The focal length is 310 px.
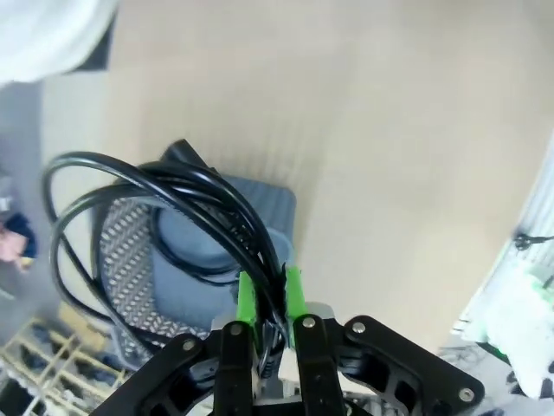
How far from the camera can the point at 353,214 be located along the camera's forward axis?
1.262 feet

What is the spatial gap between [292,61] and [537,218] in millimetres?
555

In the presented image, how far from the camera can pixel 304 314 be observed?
0.12m

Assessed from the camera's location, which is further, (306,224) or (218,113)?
(306,224)

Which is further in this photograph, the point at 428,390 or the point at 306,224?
the point at 306,224

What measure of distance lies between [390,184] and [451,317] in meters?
0.26

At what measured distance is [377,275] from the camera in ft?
1.37

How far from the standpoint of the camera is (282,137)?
358 millimetres

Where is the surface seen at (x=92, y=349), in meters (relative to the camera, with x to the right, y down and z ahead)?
(-1.570, 1.158, 2.156)

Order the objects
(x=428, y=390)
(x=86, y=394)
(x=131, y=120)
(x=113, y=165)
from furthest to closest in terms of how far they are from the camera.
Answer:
(x=86, y=394) > (x=131, y=120) > (x=113, y=165) > (x=428, y=390)

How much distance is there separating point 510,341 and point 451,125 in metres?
0.48

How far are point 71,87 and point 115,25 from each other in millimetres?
1131

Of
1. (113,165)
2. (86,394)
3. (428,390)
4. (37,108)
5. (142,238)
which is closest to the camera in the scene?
(428,390)

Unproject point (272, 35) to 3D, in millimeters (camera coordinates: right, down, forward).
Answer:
(-6, -195, 309)

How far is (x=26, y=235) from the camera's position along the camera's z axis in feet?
5.64

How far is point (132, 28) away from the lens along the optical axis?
0.32 metres

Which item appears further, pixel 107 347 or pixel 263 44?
pixel 107 347

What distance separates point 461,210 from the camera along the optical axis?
0.36 metres

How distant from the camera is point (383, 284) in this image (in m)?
0.42

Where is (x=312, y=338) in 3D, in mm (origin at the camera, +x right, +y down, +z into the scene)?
(12, 42, 100)

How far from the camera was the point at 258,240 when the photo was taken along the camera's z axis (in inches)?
5.41

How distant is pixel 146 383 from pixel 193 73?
0.34m

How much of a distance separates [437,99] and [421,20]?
0.09 meters
